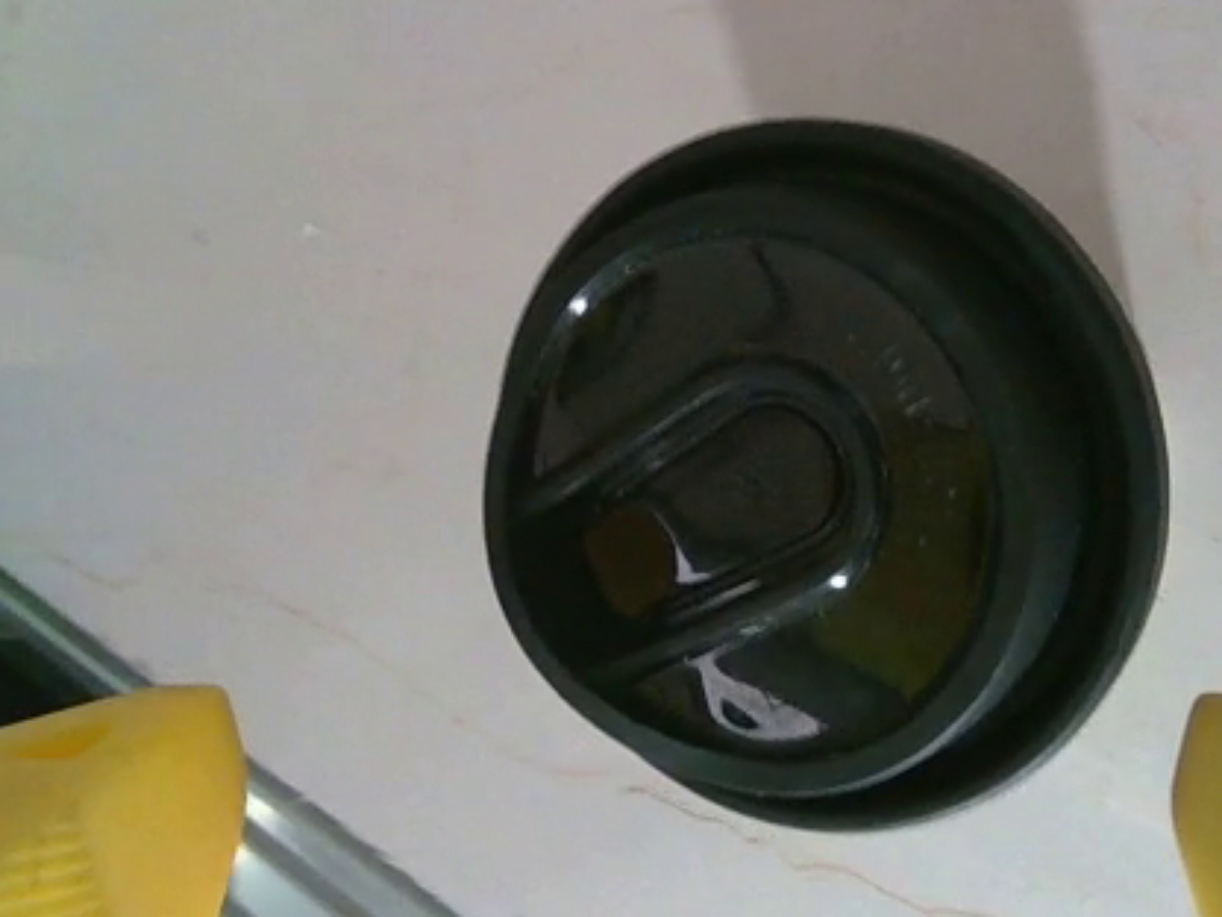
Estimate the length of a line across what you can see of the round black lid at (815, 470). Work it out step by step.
True size ≈ 7.9 cm
Opposite edges: (501, 408), (1161, 540)
Apparent size = √((1161 - 501)² + (540 - 408)²) = 673 px
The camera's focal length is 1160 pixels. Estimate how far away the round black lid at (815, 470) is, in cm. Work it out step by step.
Depth = focal length × true size / apparent size = 1160 × 7.9 / 673 = 13.6 cm
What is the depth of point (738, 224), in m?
0.13
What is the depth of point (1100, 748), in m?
0.23
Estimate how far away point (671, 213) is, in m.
0.14
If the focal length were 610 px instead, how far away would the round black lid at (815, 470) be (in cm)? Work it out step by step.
Depth = focal length × true size / apparent size = 610 × 7.9 / 673 = 7.2 cm
